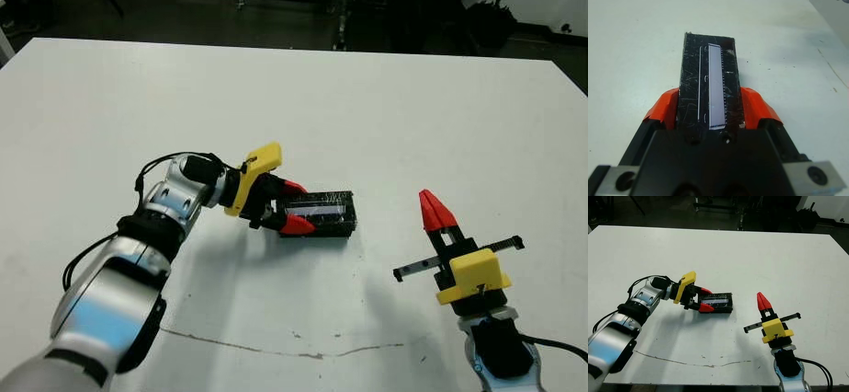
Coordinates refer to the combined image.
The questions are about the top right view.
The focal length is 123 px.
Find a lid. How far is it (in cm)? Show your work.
Pixel: (710, 77)
Edges: (680, 81), (739, 85)
Size in pixels = √((739 - 680)² + (85 - 81)²) = 59 px
Physical size ≈ 5.6 cm
Distance from the camera = focal length × physical size / size in pixels = 123 × 5.6 / 59 = 11.7 cm
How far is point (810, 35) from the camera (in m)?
0.23
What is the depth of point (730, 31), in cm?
22.5
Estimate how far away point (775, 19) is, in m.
0.25
